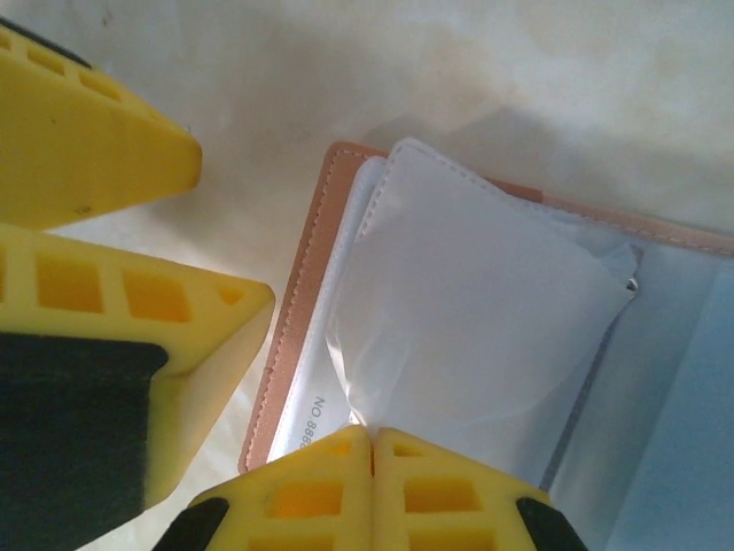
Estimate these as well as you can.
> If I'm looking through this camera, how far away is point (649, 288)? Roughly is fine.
4 in.
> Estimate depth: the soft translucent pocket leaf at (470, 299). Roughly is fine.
Roughly 4 in.
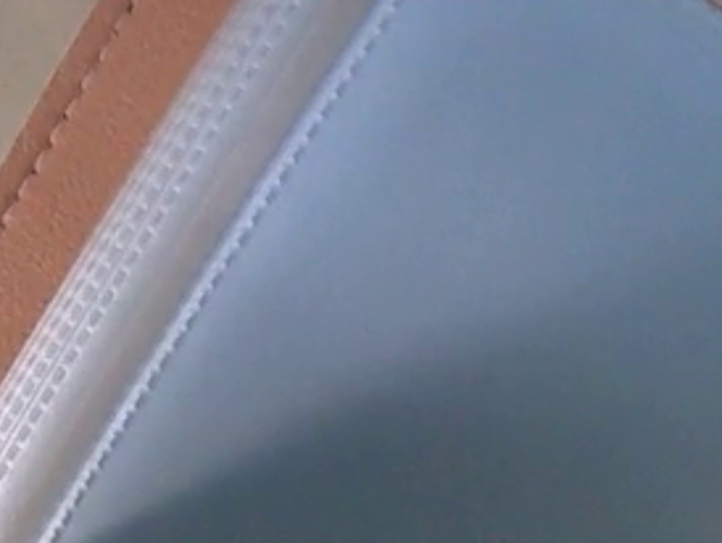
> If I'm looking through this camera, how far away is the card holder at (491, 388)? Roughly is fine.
4 in.
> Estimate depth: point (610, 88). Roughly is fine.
Roughly 4 in.
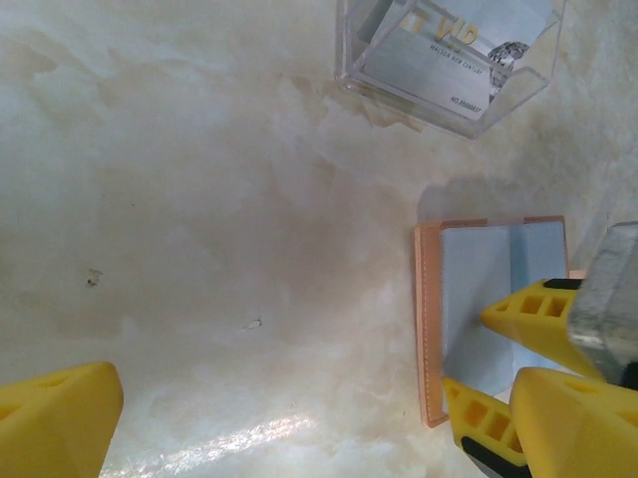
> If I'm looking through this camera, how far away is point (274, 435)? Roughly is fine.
6 in.
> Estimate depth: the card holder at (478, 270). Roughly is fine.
Roughly 8 in.
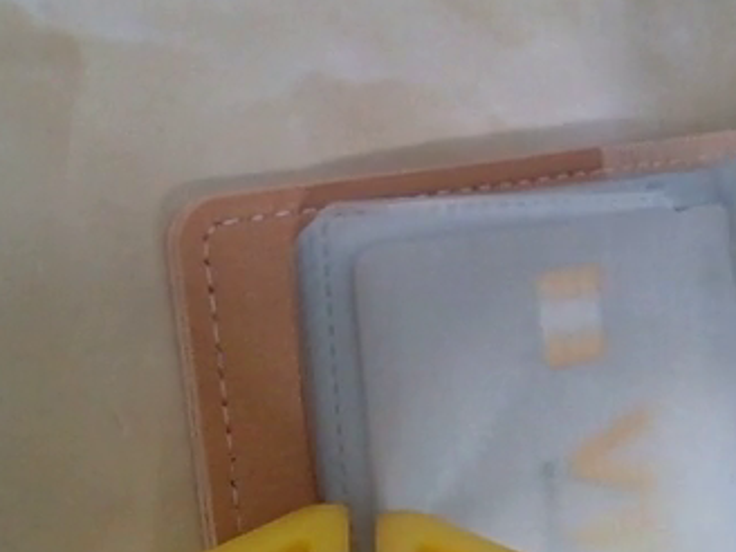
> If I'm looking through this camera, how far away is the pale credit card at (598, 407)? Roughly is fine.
4 in.
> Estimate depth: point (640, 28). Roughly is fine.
Roughly 5 in.
